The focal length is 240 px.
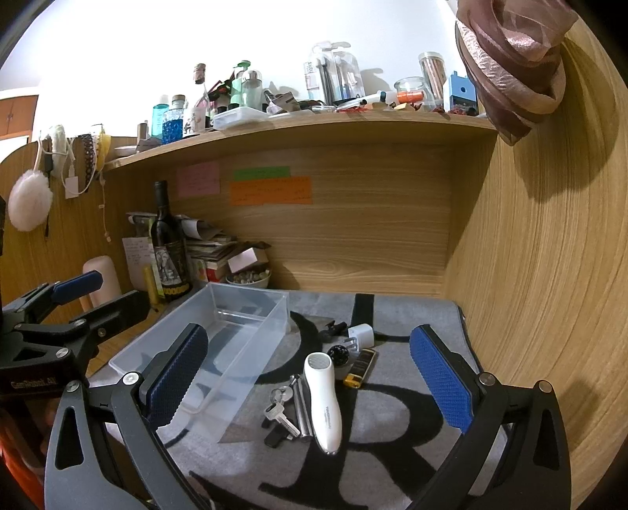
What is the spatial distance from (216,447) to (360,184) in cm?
52.5

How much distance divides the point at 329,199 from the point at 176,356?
48.8 cm

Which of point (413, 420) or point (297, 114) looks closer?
point (413, 420)

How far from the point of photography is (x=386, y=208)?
1.650 feet

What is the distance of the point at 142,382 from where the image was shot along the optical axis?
0.204 feet

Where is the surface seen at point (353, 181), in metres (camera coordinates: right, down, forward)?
(0.099, -0.171, 0.500)

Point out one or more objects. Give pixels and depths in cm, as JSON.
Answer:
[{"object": "white plug", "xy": [359, 334], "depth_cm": 35.4}, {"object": "dark lighter", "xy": [361, 367], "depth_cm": 31.0}, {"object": "small black clip", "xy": [334, 328], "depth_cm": 39.9}]

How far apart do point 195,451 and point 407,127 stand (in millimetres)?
493

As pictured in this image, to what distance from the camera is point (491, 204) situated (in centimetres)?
27.6

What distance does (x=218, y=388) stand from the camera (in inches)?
8.15

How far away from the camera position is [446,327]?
14.60 inches

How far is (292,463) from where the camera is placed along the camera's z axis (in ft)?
0.598

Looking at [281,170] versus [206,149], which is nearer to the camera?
[206,149]

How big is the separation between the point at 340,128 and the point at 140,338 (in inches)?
16.27

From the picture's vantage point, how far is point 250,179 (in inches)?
21.61

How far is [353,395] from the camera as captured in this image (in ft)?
0.895

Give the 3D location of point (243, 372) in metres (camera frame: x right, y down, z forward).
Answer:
(-0.078, 0.136, 0.266)

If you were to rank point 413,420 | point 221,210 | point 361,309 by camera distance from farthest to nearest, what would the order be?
point 221,210 → point 361,309 → point 413,420
